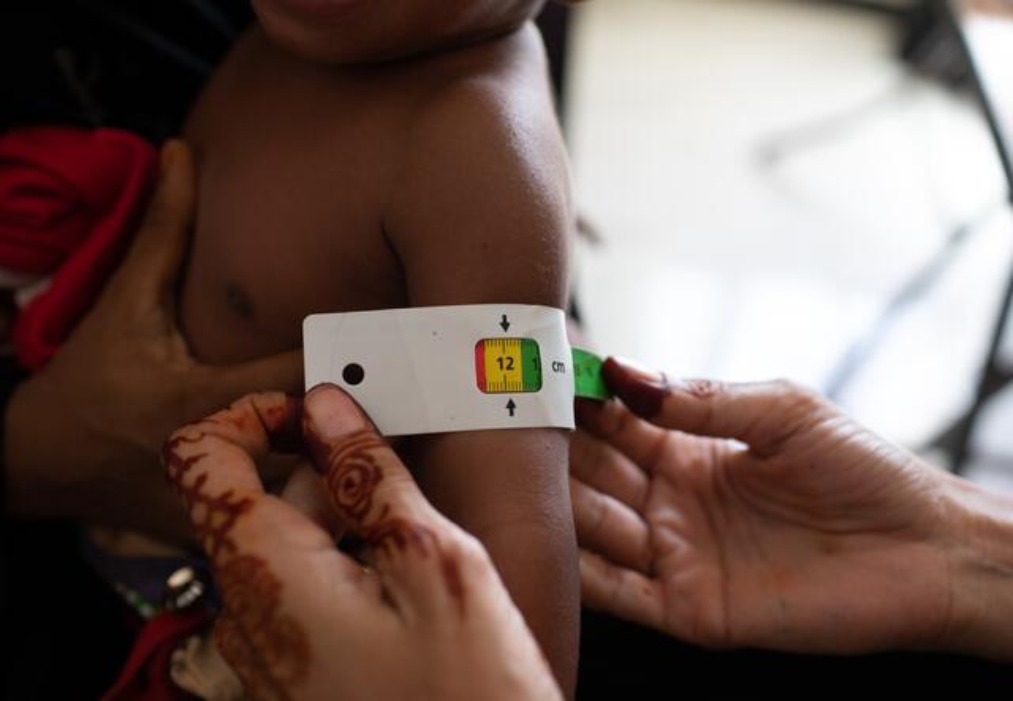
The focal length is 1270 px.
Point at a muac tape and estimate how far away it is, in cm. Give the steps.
Position in the image: (455, 367)
Opposite edges: (306, 355), (600, 377)
Apparent size = √((600 − 306)² + (377 − 355)²) = 295 px
Real size ≈ 8.2 cm
Distance from the camera = focal length × real size ÷ apparent size = 1270 × 8.2 ÷ 295 = 35.3 cm
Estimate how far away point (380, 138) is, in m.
0.380
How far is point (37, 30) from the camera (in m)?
0.431
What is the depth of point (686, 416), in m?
0.414
